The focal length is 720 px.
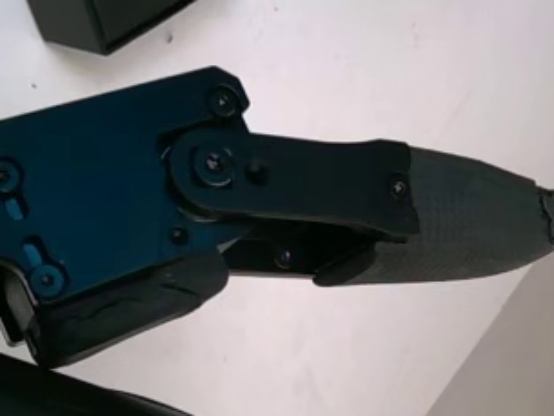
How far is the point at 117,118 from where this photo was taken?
86 mm

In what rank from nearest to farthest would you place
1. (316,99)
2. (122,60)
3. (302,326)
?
(122,60) → (316,99) → (302,326)

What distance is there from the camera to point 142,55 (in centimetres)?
31.3

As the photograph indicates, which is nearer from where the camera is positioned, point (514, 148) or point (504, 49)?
point (504, 49)

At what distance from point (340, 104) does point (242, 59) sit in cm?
10.0

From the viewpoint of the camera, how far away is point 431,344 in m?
0.696

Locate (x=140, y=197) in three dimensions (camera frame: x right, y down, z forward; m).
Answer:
(-0.016, -0.001, 0.085)

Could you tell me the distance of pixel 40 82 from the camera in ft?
0.911

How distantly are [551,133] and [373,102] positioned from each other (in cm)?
38.0

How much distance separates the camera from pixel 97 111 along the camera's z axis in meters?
0.085

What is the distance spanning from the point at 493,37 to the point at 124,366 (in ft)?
1.320

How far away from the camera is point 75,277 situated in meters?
0.079

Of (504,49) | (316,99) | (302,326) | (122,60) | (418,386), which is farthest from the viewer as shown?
(418,386)

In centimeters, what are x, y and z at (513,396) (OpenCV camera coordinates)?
(34.5, 27.6, 102.8)

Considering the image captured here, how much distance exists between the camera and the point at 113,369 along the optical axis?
35.3 centimetres

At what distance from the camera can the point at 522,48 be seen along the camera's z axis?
0.644 m

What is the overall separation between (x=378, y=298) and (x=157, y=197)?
0.497 m

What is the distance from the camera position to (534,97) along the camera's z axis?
70.2 cm

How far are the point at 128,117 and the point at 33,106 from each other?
207 millimetres

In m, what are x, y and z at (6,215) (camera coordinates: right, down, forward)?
(-0.029, 0.001, 0.077)

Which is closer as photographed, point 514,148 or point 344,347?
point 344,347

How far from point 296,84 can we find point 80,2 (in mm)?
179
